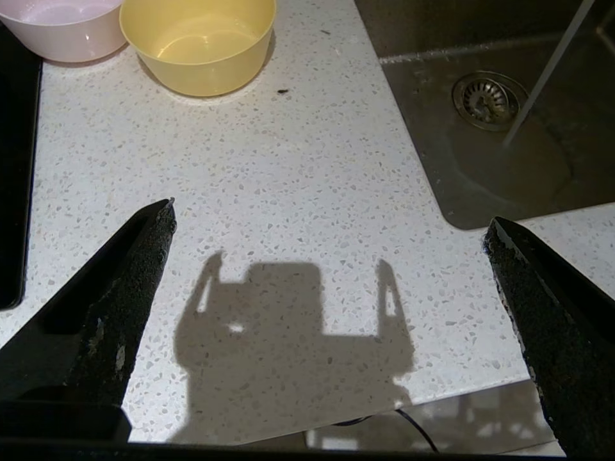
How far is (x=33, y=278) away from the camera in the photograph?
27.4 cm

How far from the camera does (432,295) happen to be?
0.908ft

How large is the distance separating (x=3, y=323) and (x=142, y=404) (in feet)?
0.362

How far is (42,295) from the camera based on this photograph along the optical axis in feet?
0.884

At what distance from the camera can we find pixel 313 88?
35.7cm

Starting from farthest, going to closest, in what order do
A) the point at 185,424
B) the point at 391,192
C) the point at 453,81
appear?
the point at 453,81 > the point at 391,192 > the point at 185,424

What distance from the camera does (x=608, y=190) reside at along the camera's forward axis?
56.7 centimetres

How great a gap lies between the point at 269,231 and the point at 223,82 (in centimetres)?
13.3

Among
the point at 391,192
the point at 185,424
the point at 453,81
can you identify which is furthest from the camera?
the point at 453,81

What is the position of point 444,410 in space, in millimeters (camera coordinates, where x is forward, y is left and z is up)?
(272, -89, -118)

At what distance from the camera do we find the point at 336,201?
1.012ft

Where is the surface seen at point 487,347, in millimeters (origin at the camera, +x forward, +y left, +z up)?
(264, -113, -74)

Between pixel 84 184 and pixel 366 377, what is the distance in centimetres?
25.0

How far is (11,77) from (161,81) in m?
0.130

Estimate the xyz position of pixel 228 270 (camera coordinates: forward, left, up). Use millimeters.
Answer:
(282, 54, -28)

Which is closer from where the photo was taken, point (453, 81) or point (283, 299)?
point (283, 299)

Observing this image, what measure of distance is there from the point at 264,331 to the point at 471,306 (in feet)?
0.448

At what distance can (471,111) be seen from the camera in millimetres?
624

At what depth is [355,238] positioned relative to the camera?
0.968 feet

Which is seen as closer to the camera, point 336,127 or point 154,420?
point 154,420

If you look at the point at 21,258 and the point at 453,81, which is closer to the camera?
the point at 21,258

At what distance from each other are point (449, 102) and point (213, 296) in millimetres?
507

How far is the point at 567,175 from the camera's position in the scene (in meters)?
0.576
